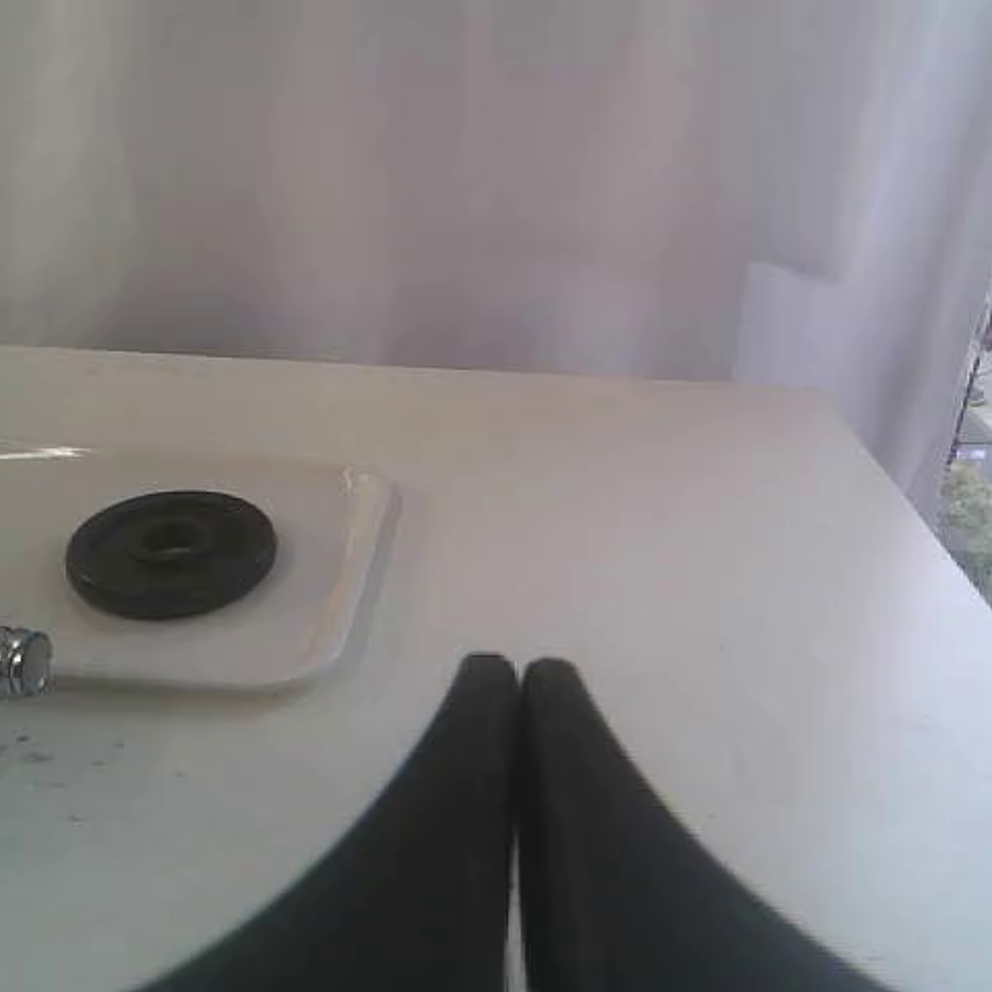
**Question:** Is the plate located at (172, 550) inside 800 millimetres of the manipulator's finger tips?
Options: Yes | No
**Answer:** Yes

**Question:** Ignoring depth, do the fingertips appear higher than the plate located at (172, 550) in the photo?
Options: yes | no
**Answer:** no

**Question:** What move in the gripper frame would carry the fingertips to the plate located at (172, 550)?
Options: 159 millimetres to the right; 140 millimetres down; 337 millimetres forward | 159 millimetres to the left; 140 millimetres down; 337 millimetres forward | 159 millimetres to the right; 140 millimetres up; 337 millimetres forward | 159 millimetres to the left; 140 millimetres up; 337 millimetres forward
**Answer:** 159 millimetres to the left; 140 millimetres down; 337 millimetres forward

